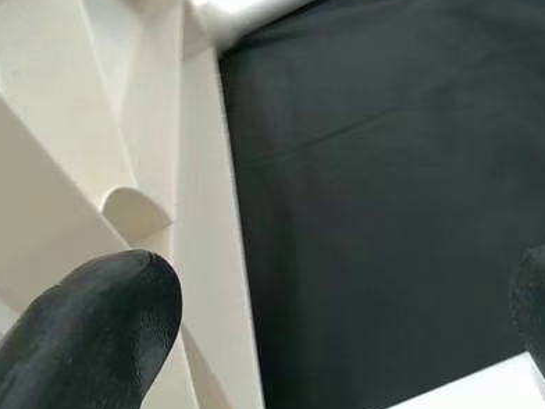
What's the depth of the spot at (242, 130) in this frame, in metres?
0.368 m
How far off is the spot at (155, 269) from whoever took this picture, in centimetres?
9.2 cm
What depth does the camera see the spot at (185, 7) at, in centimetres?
45.4 cm
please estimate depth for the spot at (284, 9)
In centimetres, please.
50.5 cm
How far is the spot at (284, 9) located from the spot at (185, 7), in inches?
3.7 in
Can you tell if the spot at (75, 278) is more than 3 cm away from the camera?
Yes
